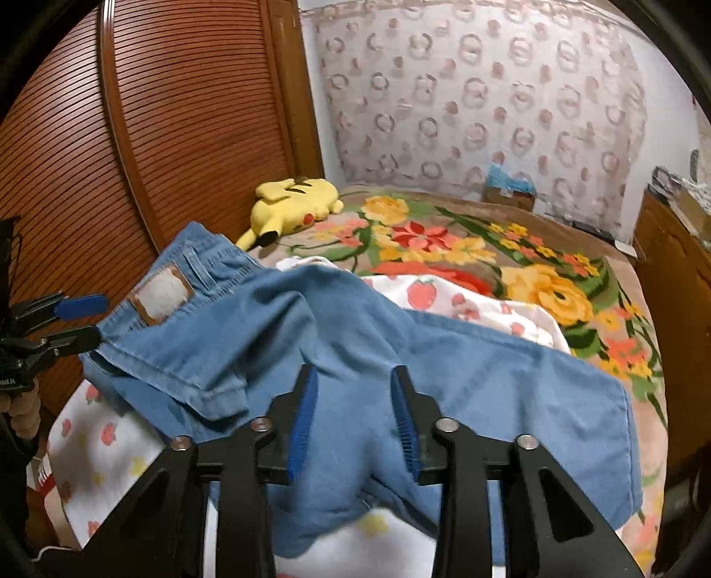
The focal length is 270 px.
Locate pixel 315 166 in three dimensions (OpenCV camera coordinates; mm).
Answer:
(-231, -976, 1940)

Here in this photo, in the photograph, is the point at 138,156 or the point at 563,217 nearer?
the point at 138,156

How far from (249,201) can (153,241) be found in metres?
0.39

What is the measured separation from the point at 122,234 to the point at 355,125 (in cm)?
171.6

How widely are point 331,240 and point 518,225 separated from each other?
2.622ft

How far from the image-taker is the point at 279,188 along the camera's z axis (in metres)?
0.98

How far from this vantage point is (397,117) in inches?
61.89

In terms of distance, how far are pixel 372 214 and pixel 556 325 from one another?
32.12 inches

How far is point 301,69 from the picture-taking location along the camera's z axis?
57.17 inches

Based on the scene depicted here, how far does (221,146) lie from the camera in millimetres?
760

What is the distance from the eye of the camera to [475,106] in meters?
1.28

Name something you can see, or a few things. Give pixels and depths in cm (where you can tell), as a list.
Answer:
- floral blanket (465,249): 91.0 cm
- slatted wooden wall (132,111)
- yellow plush toy (293,204): 94.6 cm

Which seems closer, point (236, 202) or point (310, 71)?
point (236, 202)

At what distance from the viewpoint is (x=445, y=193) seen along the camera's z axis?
173.0 cm

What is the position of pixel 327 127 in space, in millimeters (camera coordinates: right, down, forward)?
(-142, -1265, 1841)

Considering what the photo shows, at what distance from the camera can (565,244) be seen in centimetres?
89.3

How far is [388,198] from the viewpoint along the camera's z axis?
1.22m

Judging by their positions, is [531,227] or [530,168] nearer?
[531,227]
